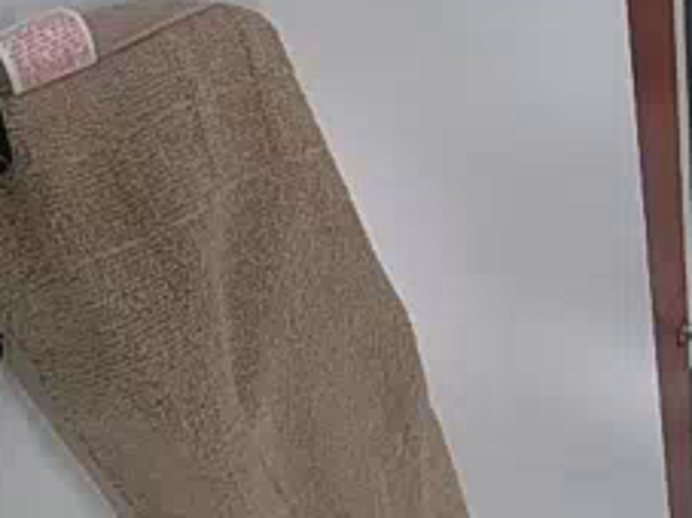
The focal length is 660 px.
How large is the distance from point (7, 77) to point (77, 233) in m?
0.049

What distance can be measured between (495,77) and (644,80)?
2.533 m

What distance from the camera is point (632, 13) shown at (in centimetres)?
246.3

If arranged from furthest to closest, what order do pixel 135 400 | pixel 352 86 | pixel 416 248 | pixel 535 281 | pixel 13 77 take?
pixel 535 281, pixel 416 248, pixel 352 86, pixel 135 400, pixel 13 77

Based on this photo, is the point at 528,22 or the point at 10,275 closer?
the point at 10,275

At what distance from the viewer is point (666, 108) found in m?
2.834

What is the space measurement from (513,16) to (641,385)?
1.236ft

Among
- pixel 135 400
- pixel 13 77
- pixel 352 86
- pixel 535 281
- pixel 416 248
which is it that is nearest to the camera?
pixel 13 77

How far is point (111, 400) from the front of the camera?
0.206 meters

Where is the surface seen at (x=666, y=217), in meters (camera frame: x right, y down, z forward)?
(1.319, -0.176, 3.016)

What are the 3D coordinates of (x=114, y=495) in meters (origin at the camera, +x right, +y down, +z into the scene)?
(-0.084, 0.086, 0.231)

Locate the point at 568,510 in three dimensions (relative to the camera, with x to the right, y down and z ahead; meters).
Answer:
(0.169, 0.195, 0.548)

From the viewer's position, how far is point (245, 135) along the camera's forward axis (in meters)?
0.231

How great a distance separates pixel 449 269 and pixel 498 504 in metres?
0.184

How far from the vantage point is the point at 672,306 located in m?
3.263

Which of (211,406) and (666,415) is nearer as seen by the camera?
(211,406)

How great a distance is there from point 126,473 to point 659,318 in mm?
3294

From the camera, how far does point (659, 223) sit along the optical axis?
2986mm

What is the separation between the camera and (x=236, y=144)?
0.746 feet

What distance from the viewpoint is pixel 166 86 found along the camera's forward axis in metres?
0.200

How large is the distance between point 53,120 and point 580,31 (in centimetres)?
35.6

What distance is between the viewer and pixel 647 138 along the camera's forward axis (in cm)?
274.6
